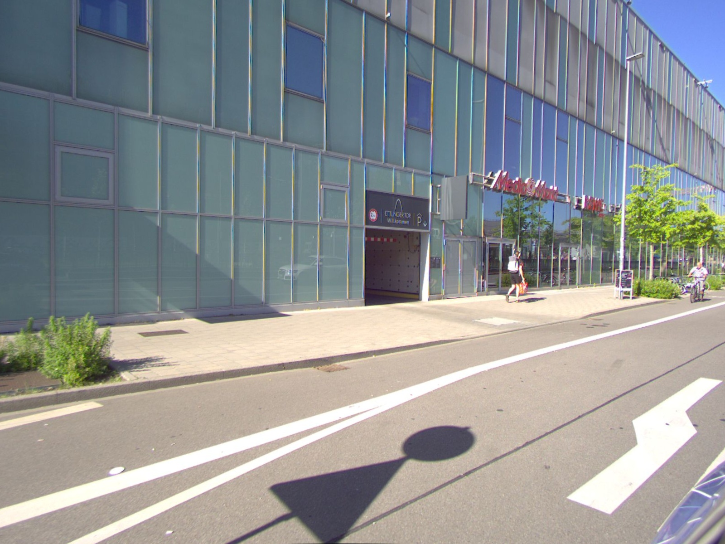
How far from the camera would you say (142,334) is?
8.51m

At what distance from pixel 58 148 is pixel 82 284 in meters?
2.70

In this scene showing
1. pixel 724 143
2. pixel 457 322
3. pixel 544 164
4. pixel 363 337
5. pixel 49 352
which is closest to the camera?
pixel 49 352

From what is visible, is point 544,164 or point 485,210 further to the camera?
point 544,164

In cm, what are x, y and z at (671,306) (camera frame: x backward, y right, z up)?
(-1772, 1183, -125)

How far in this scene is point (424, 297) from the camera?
1708 cm

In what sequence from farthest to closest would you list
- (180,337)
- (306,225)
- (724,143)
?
(724,143)
(306,225)
(180,337)

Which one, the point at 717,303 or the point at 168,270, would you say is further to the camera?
the point at 717,303

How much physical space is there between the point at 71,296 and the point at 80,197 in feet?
6.49

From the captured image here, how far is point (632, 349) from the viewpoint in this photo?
348 inches

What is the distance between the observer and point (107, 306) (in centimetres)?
960

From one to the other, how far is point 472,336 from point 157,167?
8.13 m

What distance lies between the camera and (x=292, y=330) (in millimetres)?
9662

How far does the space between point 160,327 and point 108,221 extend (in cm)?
250

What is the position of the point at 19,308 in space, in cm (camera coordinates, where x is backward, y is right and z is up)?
(-855, -670, -68)

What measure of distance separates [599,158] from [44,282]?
2805 centimetres

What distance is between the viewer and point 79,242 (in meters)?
9.18

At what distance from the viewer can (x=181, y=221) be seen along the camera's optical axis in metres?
10.6

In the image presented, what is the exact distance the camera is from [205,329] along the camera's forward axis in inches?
364

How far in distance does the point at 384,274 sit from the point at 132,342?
12.5 m

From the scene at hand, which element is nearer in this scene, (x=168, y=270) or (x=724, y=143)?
(x=168, y=270)

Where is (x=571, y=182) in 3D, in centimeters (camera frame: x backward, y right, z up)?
(-2449, 1115, 463)

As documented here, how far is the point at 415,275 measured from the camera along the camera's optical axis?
709 inches
